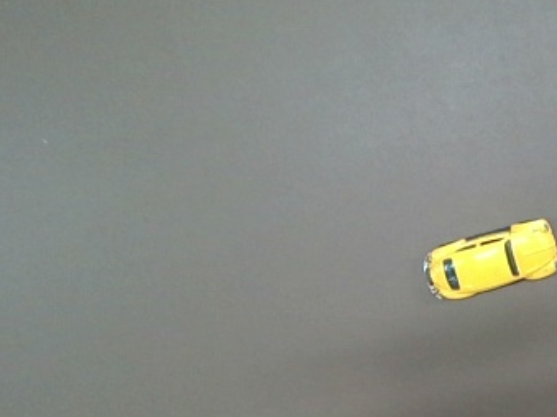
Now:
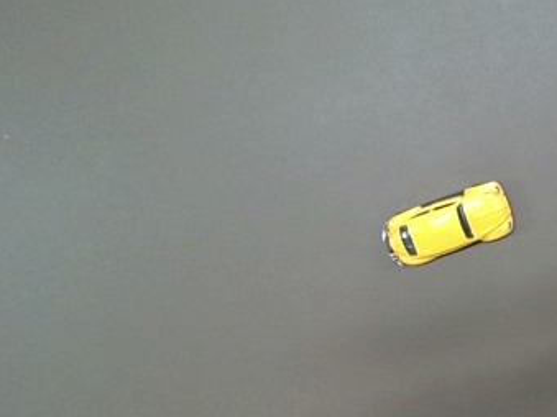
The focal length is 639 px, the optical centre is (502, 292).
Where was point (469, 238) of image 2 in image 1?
[514, 276]
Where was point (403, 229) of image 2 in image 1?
[447, 261]
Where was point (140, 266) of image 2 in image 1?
[169, 282]
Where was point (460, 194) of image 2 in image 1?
[507, 230]
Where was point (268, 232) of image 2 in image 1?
[305, 255]
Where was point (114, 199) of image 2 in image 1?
[149, 212]
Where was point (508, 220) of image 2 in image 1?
[554, 260]
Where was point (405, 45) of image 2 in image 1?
[462, 75]
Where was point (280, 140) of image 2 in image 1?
[326, 163]
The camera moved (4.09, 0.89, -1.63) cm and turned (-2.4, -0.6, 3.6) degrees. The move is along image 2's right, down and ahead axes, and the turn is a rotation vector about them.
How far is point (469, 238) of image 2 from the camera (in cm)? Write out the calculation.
Match in image 1: (514, 276)
Lens distortion: small
Corrected for the turn = (514, 276) rotated by (2.4, 0.6, -3.6) degrees = (519, 248)
Parallax in x = 519 - 469 = 50 px
Pixels from centre = 519 - 502 = 17 px
Depth = (focal length × move right - pixels from centre × move ahead) / parallax = (639 × 4.09 - 17 × (-1.63)) / 50 = (2613.51 - (-27.71)) / 50 = 2641.22 / 50 = 52.8 cm
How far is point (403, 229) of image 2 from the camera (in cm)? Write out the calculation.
Match in image 1: (447, 261)
Lens distortion: small
Corrected for the turn = (447, 261) rotated by (2.4, 0.6, -3.6) degrees = (451, 237)
Parallax in x = 451 - 403 = 48 px
Pixels from centre = 451 - 502 = -51 px
Depth = (focal length × move right - pixels from centre × move ahead) / parallax = (639 × 4.09 - (-51) × (-1.63)) / 48 = (2613.51 - 83.13) / 48 = 2530.38 / 48 = 52.7 cm
